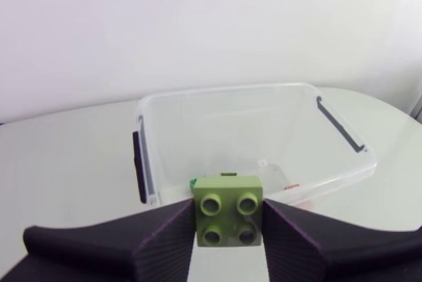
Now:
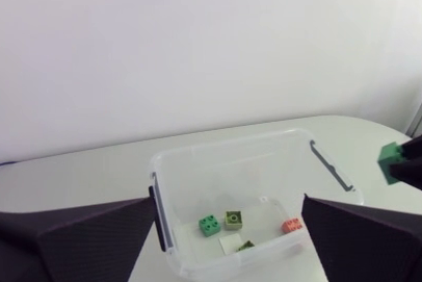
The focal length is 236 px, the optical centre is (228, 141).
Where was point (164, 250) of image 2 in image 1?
[144, 200]
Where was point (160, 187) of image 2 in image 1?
[146, 133]
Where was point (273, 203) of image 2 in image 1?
[273, 168]
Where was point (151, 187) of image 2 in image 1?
[136, 133]
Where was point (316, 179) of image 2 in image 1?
[322, 141]
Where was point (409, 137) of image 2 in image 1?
[413, 118]
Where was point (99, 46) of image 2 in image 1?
out of view
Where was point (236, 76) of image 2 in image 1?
[238, 35]
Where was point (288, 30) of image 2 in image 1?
out of view
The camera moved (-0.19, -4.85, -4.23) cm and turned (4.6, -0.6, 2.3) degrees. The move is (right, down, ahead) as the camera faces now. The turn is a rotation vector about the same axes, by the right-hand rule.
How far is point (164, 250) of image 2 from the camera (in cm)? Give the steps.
Match in image 1: (144, 200)
Lens distortion: too large to triangulate
Depth ≈ 24.6 cm
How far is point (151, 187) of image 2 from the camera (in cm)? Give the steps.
Match in image 1: (136, 133)
Lens distortion: too large to triangulate
Depth ≈ 30.7 cm
